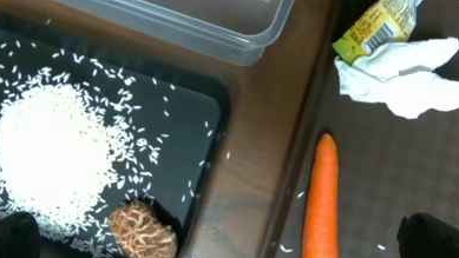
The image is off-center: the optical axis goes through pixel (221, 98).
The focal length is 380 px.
How is the white tissue positioned relative to the gripper's fingertips? Answer with x, y, z in centimetres, where the camera axes are x right, y down, z forward. [14.3, -5.1, 23.1]
